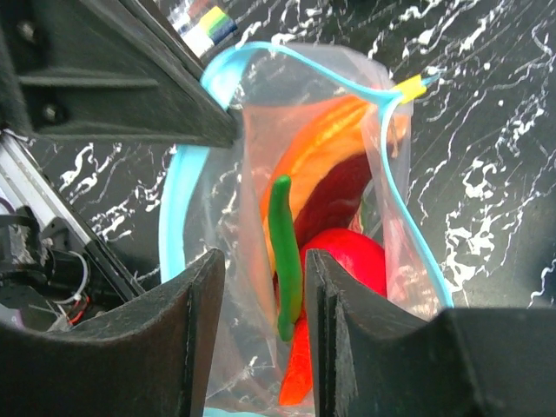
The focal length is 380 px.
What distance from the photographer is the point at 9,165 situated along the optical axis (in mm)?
609

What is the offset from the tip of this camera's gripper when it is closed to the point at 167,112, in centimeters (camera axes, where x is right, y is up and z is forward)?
(-3.8, 5.7, 0.1)

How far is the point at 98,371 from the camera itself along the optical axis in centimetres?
5.2

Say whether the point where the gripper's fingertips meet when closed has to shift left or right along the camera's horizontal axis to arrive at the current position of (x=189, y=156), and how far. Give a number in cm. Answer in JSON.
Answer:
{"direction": "left", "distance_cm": 3.3}

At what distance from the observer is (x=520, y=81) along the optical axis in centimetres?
39.1

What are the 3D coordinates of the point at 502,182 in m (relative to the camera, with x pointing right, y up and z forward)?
(0.221, 0.025, 0.365)

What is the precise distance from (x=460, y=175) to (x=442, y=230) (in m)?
0.06

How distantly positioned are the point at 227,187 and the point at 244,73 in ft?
0.18

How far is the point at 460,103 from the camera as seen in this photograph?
40.4 cm

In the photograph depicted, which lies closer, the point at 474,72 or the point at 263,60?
the point at 263,60

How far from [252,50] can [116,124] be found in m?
0.06

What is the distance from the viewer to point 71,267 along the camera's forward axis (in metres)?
0.45

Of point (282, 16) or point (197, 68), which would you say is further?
point (282, 16)

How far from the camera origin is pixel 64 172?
22.13 inches

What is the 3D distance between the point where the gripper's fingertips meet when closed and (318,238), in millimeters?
142

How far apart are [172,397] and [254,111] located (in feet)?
0.38

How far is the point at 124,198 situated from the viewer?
510 millimetres

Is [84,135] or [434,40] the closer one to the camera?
[84,135]

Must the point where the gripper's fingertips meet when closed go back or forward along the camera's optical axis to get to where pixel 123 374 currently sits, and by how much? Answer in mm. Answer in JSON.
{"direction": "back", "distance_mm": 88}

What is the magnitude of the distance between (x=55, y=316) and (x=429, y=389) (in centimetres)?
54.5

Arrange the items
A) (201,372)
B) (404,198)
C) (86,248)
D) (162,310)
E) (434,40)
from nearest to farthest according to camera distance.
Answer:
1. (162,310)
2. (201,372)
3. (404,198)
4. (434,40)
5. (86,248)

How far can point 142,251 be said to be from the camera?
47.3 centimetres

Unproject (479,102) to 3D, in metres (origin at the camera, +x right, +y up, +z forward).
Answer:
(0.216, 0.114, 0.397)

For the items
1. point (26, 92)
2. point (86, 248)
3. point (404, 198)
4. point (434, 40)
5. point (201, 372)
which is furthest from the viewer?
point (86, 248)

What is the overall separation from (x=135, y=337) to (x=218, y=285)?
0.281ft

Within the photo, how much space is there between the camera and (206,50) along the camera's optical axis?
539mm

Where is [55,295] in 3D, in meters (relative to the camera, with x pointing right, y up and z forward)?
(-0.255, -0.100, 0.432)
